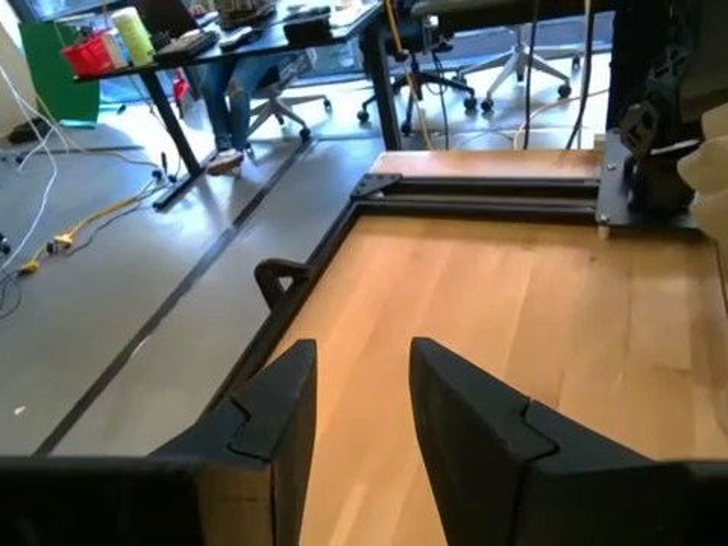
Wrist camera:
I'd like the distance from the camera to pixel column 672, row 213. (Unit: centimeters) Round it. 55 cm.
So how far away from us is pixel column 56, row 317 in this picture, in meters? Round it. 2.19 m.
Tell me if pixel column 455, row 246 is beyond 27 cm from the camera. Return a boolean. True
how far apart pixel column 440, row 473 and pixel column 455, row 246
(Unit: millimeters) 544 mm.
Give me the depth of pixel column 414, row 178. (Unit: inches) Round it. 29 in.
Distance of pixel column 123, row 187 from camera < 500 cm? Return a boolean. True
